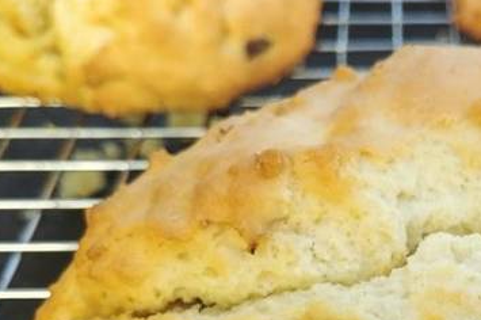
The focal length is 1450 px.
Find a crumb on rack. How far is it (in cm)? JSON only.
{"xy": [88, 176], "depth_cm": 21.7}
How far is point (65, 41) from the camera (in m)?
0.22
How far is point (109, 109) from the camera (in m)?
0.22
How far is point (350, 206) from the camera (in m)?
0.16
